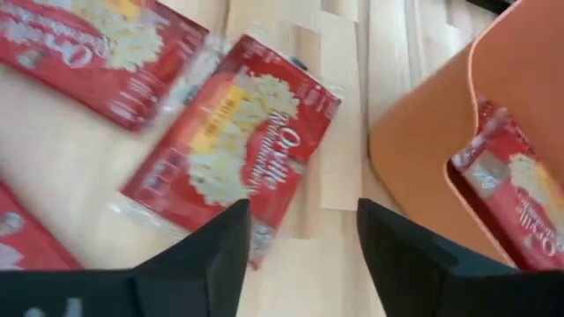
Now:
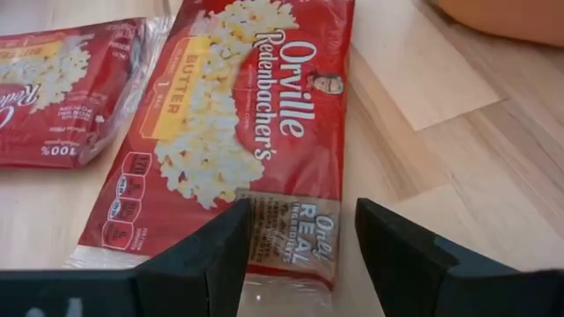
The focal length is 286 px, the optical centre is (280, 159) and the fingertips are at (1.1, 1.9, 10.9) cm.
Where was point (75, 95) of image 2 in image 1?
[144, 74]
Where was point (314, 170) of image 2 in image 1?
[271, 210]
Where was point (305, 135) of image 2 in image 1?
[275, 190]
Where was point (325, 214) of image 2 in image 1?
[268, 234]
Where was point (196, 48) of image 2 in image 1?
[233, 96]
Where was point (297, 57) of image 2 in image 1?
[288, 141]
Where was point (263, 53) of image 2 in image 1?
[271, 126]
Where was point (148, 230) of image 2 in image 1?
[169, 202]
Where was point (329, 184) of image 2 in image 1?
[274, 220]
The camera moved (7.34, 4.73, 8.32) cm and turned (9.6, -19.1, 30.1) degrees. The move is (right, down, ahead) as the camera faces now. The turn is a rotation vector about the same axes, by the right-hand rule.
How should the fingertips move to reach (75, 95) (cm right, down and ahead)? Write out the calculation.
Match in image 1: (144, 74)
Lens distortion: small
Corrected for the turn = (144, 74) rotated by (-9.6, 19.1, -30.1) degrees = (237, 175)
Parallax in x = 237 − 75 = 162 px
Pixels from centre = 237 − 280 = -43 px
Depth = (focal length × move right − pixels from centre × move ahead) / parallax = (286 × 7.34 − (-43) × 8.32) / 162 = (2099.24 − (-357.76)) / 162 = 2457 / 162 = 15.2 cm
Right of the camera ≈ -11.1 cm
Down from the camera ≈ -3.5 cm
Offset = (right, down, depth) − fingertips = (-11.1, -3.5, 15.2) − (1.1, 1.9, 10.9) = (-12.2, -5.4, 4.3) cm
If I closed now, would that point be between the fingertips? no
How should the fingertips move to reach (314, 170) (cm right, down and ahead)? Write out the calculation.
Match in image 1: (271, 210)
Lens distortion: small
Corrected for the turn = (271, 210) rotated by (-9.6, 19.1, -30.1) degrees = (411, 235)
Parallax in x = 411 − 314 = 97 px
Pixels from centre = 411 − 280 = 131 px
Depth = (focal length × move right − pixels from centre × move ahead) / parallax = (286 × 7.34 − 131 × 8.32) / 97 = (2099.24 − 1089.92) / 97 = 1009.32 / 97 = 10.4 cm
Right of the camera = (x − centre x) × depth / focal length = (314 − 280) × 10.4 / 286 = 1.2 cm
Down from the camera = (y − centre y) × depth / focal length = (170 − 159) × 10.4 / 286 = 0.4 cm
Offset = (right, down, depth) − fingertips = (1.2, 0.4, 10.4) − (1.1, 1.9, 10.9) = (0.1, -1.5, -0.5) cm
If I closed now, would that point be between the fingertips? maybe
